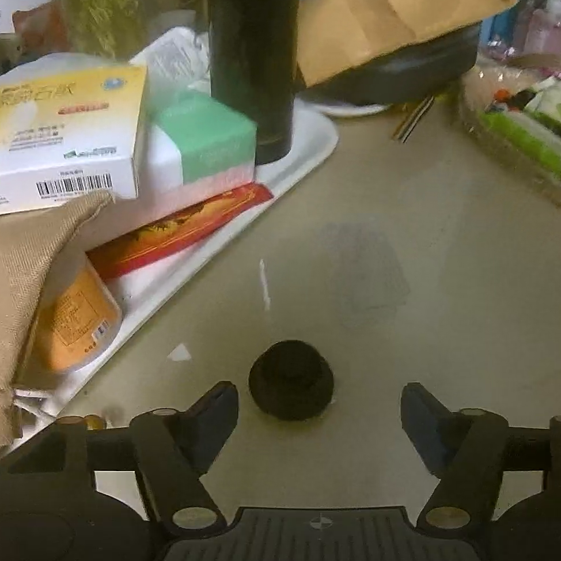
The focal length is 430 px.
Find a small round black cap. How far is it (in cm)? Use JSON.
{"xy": [292, 381], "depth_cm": 19.2}
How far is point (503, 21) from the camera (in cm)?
52.0
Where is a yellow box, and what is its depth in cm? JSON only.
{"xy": [53, 134], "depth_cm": 18.1}
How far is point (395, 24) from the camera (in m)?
0.311
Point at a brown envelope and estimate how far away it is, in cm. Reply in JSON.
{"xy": [398, 25], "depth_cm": 31.0}
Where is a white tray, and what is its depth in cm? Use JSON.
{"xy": [306, 162], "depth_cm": 30.4}
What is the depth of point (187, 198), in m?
0.259
